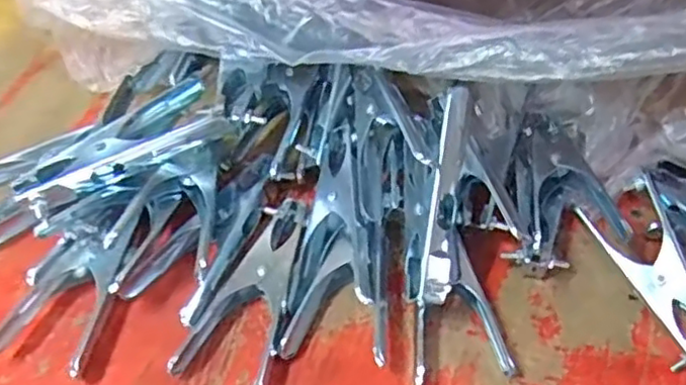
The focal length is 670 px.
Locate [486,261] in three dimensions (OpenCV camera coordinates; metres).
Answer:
(0.100, 0.048, 0.453)

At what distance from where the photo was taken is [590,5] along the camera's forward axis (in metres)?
0.41

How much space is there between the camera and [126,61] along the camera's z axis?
1.838 ft

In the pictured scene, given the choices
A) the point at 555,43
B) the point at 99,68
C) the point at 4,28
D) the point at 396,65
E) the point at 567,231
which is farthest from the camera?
the point at 4,28

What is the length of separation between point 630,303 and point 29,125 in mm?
481

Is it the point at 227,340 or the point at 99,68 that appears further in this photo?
the point at 99,68

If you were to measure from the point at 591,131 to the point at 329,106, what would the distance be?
0.19m

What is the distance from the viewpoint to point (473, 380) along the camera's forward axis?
1.318 ft

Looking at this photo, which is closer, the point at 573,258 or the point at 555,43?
the point at 555,43

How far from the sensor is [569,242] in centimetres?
44.9

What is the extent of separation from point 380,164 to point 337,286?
0.09 meters

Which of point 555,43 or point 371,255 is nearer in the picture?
point 555,43

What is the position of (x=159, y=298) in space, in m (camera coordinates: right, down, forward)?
(-0.120, 0.071, 0.461)

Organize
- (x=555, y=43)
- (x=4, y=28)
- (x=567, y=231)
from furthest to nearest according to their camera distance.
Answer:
(x=4, y=28), (x=567, y=231), (x=555, y=43)

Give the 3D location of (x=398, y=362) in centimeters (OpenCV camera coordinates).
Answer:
(3.5, 10.7, 41.6)

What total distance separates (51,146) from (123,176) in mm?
98

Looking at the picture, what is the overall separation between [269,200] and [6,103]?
0.25 meters

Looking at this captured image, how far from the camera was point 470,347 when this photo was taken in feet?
1.36

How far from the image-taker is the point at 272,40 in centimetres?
46.1

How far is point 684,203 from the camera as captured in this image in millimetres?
427

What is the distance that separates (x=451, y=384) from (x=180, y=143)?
9.48 inches

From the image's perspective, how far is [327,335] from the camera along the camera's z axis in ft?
1.41

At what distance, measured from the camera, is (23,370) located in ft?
1.46
